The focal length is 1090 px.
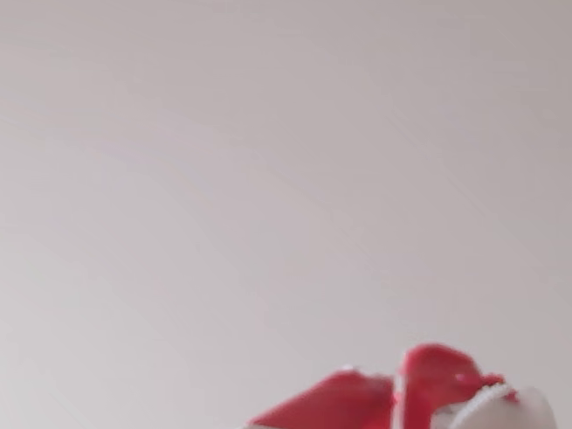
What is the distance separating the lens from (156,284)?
1794 mm

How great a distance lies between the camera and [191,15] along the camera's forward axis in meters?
1.851

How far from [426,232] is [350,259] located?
0.133 m

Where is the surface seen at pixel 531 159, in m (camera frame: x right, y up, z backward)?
(0.414, 0.091, -1.792)

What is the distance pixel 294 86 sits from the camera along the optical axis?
1827 mm

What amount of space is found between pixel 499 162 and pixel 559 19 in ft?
0.921

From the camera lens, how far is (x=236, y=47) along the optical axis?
1.840 meters

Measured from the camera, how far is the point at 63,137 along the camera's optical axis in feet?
6.017

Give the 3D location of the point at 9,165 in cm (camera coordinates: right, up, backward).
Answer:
(-48.2, 8.2, -183.1)

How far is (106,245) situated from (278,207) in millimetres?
298

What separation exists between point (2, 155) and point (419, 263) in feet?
2.432

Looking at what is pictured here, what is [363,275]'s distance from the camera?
1.779 meters

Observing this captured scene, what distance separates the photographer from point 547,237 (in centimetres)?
177.2

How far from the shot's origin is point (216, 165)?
1815 millimetres

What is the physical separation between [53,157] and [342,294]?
1.790 ft

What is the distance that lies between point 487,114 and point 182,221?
21.43 inches

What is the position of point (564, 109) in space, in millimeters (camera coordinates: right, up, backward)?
(477, 177, -1801)

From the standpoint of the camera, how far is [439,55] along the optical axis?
1822mm
